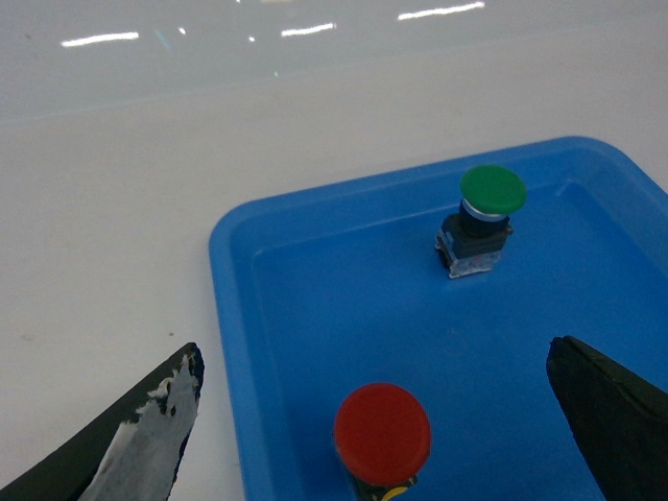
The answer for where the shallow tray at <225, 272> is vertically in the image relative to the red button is up.
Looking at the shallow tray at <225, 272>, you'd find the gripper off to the right in this shot.
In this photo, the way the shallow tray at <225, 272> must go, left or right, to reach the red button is right.
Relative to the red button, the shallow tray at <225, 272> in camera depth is farther.
